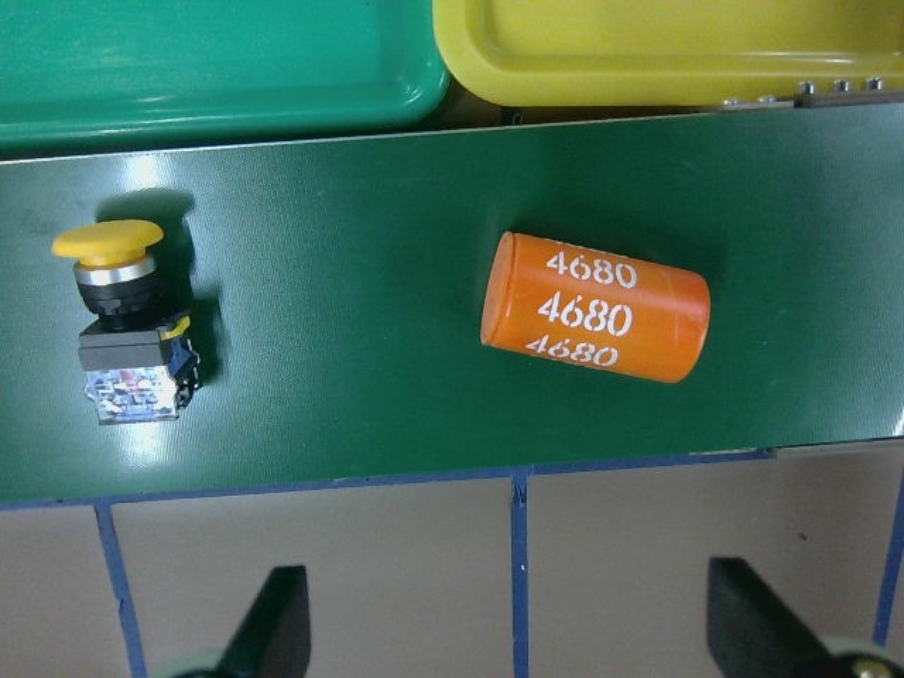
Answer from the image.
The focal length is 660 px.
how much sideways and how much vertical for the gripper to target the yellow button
left: 14.2 centimetres / up: 8.3 centimetres
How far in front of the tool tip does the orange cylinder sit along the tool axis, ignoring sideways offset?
9.0 centimetres
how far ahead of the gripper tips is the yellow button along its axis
9.5 centimetres
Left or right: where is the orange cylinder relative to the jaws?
right
